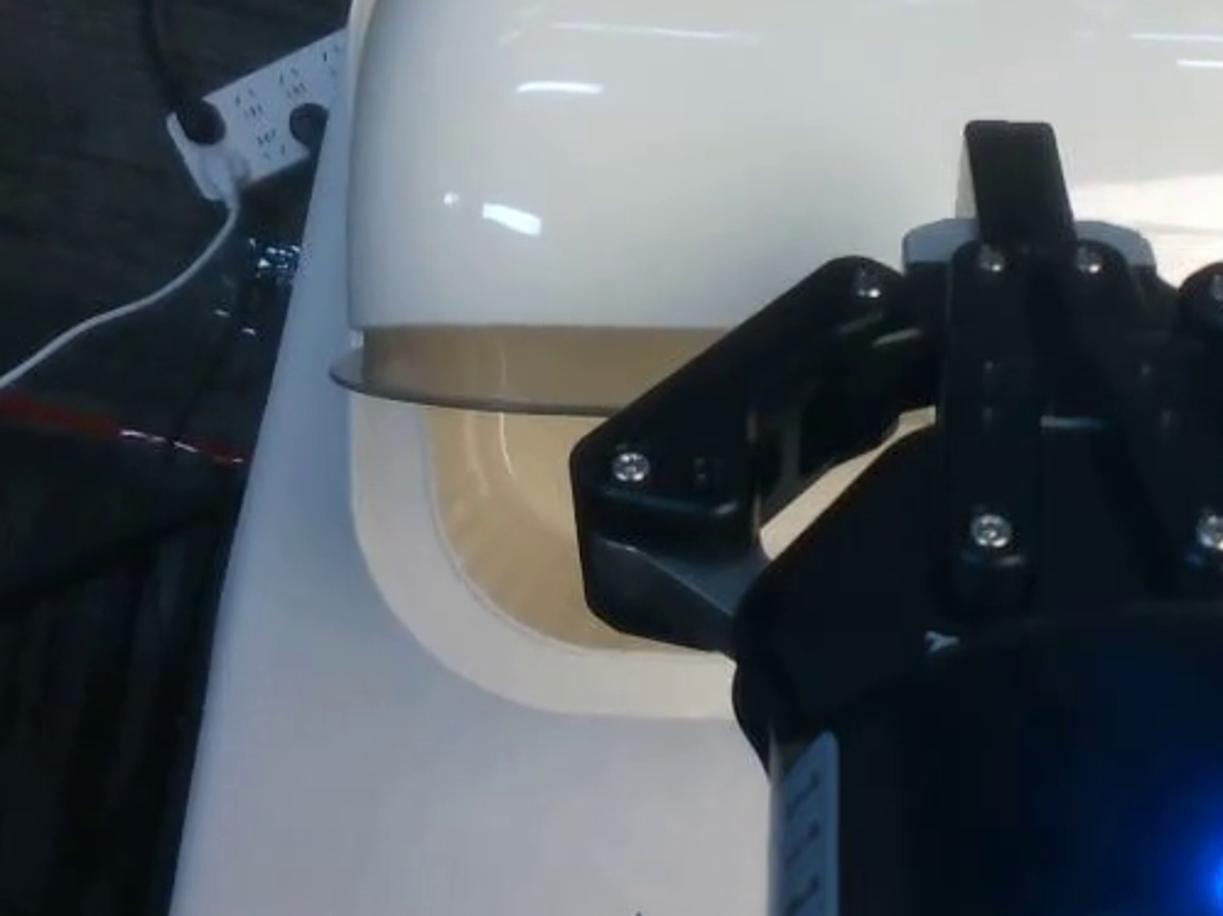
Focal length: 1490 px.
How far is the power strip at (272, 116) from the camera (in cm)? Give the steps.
True size ≈ 8.6 cm
Endpoints: (251, 73), (296, 163)
Apparent size = √((296 − 251)² + (163 − 73)²) = 101 px
Depth = focal length × true size ÷ apparent size = 1490 × 8.6 ÷ 101 = 126.9 cm
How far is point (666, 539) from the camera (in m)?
0.166
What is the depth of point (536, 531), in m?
0.567
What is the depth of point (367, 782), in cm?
59.3
